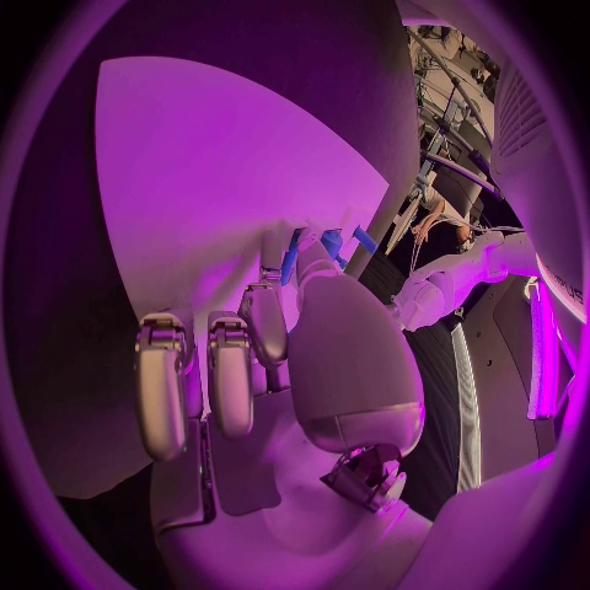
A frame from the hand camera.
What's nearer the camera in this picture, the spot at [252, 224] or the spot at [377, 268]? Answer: the spot at [252, 224]
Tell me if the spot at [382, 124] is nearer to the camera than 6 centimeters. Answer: no
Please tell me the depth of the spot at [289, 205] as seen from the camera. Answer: about 12.0 centimeters
